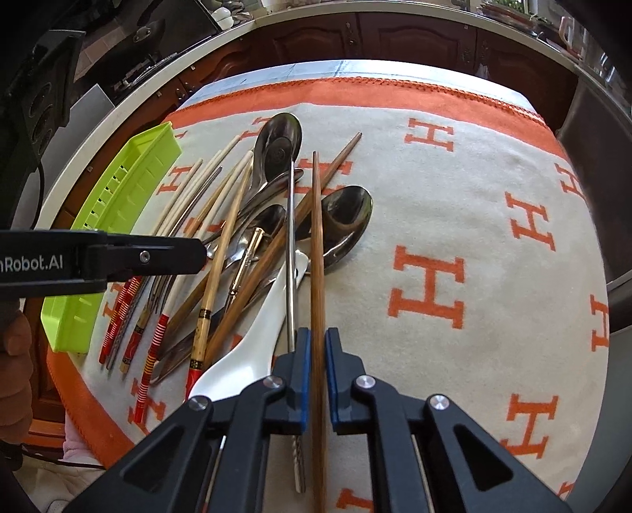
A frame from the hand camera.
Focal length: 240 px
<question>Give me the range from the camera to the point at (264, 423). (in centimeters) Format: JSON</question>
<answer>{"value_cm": 6.4}</answer>
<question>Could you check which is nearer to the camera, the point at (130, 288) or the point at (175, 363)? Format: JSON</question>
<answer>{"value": "point at (175, 363)"}</answer>
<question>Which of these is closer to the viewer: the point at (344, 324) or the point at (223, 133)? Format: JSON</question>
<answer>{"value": "point at (344, 324)"}</answer>
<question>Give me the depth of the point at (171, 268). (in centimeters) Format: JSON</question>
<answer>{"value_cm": 10.6}</answer>
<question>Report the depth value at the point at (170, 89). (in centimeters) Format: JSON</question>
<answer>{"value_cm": 37.8}</answer>
